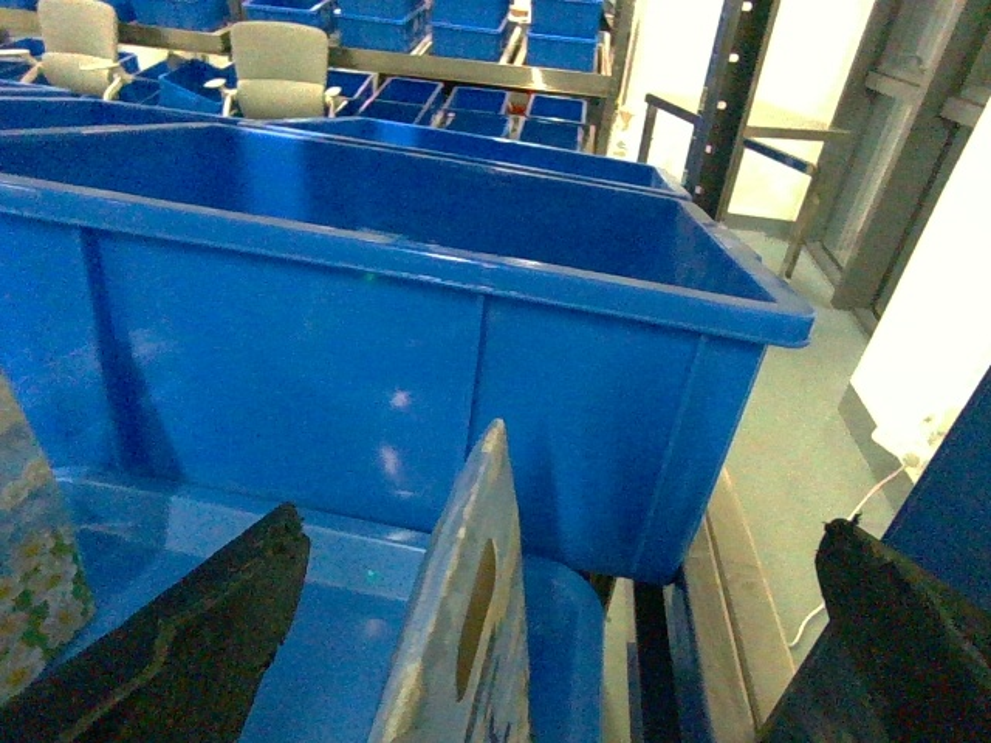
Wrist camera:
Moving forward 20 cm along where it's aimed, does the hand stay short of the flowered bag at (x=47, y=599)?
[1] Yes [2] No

[2] No

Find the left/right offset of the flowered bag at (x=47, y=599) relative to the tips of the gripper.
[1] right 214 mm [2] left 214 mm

[2] left 214 mm

